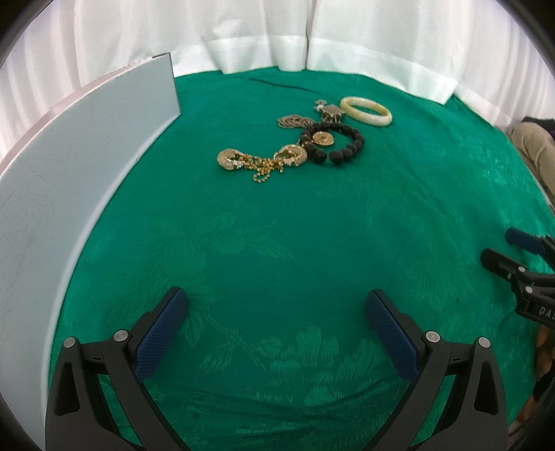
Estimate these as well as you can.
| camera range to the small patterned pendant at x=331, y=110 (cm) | 22.1 |
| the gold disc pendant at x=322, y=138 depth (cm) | 19.1 |
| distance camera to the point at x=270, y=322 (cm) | 10.0 |
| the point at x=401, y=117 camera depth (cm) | 24.1 |
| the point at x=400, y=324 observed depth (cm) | 7.1 |
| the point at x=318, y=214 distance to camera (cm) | 14.0 |
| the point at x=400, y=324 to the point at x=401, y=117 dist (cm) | 29.8 |
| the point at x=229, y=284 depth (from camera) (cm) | 11.1 |
